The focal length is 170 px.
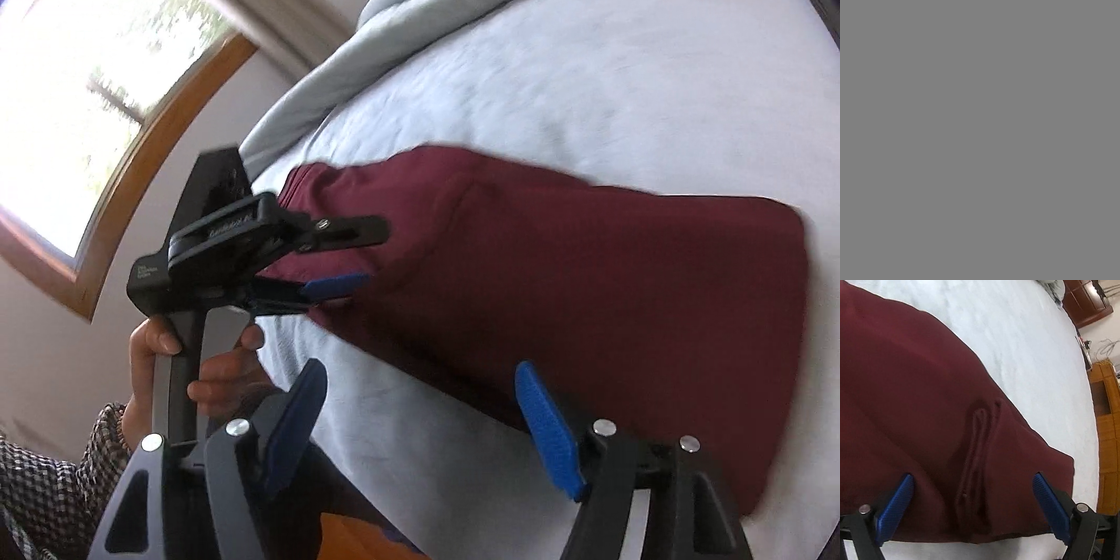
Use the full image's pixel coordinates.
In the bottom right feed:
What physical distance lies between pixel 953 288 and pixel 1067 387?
467mm

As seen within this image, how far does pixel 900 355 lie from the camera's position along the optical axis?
11.5 centimetres

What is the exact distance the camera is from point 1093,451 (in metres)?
0.637

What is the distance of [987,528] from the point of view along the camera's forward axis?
13.8 centimetres

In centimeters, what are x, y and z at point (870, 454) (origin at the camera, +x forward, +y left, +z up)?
(9.2, 7.2, -2.2)

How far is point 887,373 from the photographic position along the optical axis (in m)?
0.108

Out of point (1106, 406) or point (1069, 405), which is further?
point (1106, 406)

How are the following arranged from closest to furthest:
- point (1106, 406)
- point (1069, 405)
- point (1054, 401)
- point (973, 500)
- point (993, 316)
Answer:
1. point (973, 500)
2. point (993, 316)
3. point (1054, 401)
4. point (1069, 405)
5. point (1106, 406)

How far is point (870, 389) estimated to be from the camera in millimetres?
100

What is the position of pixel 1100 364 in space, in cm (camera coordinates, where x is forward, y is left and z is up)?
(172.2, -161.5, 75.6)

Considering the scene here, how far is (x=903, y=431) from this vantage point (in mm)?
108

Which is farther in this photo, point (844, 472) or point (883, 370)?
point (883, 370)

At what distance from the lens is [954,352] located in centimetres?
15.3

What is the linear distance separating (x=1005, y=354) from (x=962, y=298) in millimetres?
129

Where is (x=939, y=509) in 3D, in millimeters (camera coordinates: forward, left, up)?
(112, 30, -69)

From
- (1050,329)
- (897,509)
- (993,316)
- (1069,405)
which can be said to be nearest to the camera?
(897,509)

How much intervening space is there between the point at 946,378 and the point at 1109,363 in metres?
2.387

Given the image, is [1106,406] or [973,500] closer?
[973,500]

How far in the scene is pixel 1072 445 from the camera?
431 mm

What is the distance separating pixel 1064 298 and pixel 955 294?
163.2 centimetres

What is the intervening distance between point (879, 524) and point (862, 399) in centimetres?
8.5

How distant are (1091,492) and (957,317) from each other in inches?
30.11

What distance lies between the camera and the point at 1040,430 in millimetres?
302
